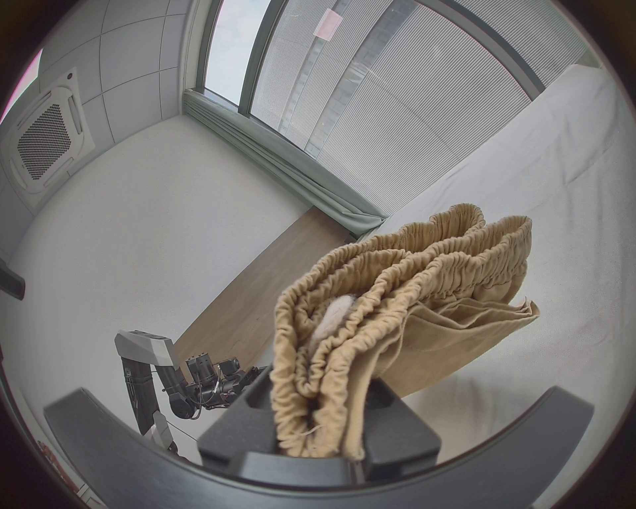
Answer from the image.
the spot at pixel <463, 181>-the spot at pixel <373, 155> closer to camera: spot at pixel <463, 181>
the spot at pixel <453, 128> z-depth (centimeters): 65.7
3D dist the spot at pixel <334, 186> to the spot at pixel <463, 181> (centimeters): 83.4
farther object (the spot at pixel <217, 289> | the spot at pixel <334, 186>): spot at pixel <334, 186>
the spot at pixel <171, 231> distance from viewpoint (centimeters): 91.2
